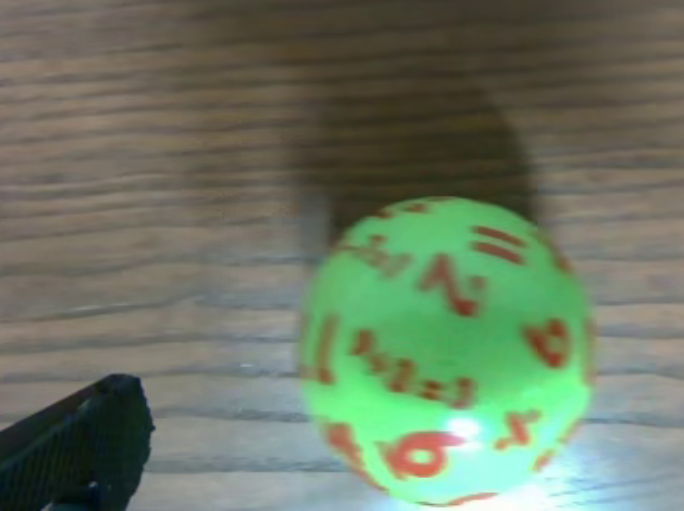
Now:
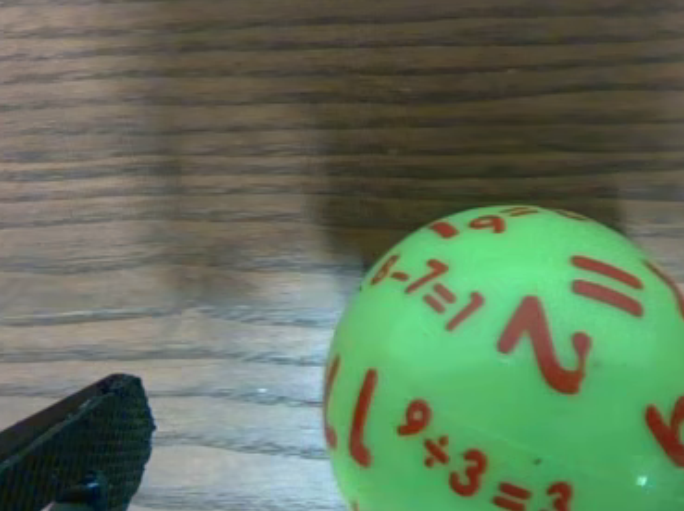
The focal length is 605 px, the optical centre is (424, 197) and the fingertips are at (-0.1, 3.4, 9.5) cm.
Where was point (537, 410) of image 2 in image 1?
[447, 328]
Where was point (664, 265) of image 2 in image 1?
[570, 246]
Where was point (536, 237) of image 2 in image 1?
[450, 215]
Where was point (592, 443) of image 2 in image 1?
[487, 350]
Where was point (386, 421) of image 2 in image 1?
[343, 346]
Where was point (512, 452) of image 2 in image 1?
[431, 358]
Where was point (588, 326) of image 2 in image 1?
[484, 271]
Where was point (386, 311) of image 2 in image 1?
[341, 272]
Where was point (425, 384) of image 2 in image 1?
[369, 317]
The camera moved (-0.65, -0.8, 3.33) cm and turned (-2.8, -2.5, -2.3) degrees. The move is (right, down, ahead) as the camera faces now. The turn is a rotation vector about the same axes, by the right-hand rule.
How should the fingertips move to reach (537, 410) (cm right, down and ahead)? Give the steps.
Same point in image 1: (447, 328)
Lens distortion: small
Without the rotation = (447, 328) rotated by (2.8, 2.5, 2.3) degrees = (468, 299)
Shift in y = 299 − 410 = -111 px
Pixels from centre = 299 − 197 = 102 px
Depth = (focal length × move down − pixels from centre × move ahead) ÷ shift = (605 × (-0.8) − 102 × 3.33) ÷ (-111) = (-484 − 339.66) ÷ (-111) = -823.66 ÷ (-111) = 7.4 cm
Right of the camera = (x − centre x) × depth ÷ focal length = (537 − 424) × 7.4 ÷ 605 = 1.4 cm
Down from the camera = (y − centre y) × depth ÷ focal length = (410 − 197) × 7.4 ÷ 605 = 2.6 cm
Offset = (right, down, depth) − fingertips = (1.4, 2.6, 7.4) − (-0.1, 3.4, 9.5) = (1.5, -0.8, -2.1) cm
Between the fingers? maybe
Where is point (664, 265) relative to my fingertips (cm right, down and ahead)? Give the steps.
Same point in image 1: (570, 246)
Lens distortion: small
Without the rotation = (570, 246) rotated by (2.8, 2.5, 2.3) degrees = (596, 223)
Shift in x = 596 − 664 = -68 px
Pixels from centre = 596 − 424 = 172 px
Depth = (focal length × move right − pixels from centre × move ahead) ÷ shift = (605 × (-0.65) − 172 × 3.33) ÷ (-68) = (-393.25 − 572.76) ÷ (-68) = -966.01 ÷ (-68) = 14.2 cm
Right of the camera = (x − centre x) × depth ÷ focal length = (664 − 424) × 14.2 ÷ 605 = 5.6 cm
Down from the camera = (y − centre y) × depth ÷ focal length = (265 − 197) × 14.2 ÷ 605 = 1.6 cm
Offset = (right, down, depth) − fingertips = (5.6, 1.6, 14.2) − (-0.1, 3.4, 9.5) = (5.7, -1.8, 4.7) cm
Between the fingers? no
